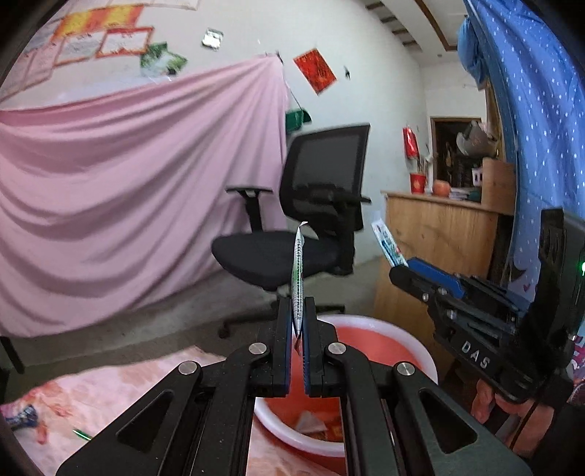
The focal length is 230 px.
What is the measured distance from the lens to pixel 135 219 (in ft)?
2.447

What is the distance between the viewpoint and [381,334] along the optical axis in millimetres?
365

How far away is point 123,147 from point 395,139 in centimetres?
239.4

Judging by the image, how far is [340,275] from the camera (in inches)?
28.00

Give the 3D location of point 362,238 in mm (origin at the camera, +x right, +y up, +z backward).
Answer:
(604, 80, -1900)

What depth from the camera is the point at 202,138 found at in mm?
864

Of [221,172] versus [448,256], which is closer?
[448,256]

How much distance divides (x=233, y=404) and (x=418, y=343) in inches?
14.06

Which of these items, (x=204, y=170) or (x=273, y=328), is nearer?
(x=273, y=328)

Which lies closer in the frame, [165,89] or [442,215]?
[442,215]

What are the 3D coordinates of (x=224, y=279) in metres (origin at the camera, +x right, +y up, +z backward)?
(-0.367, -0.168, -1.142)

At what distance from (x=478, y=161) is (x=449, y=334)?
145.2 centimetres

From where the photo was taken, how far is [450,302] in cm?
10.8

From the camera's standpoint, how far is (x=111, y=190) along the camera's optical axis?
646mm

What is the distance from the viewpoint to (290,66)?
42.98 inches

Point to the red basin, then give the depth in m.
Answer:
(420, 350), 0.289 m

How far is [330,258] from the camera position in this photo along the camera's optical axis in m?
0.691

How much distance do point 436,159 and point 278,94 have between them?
2940mm
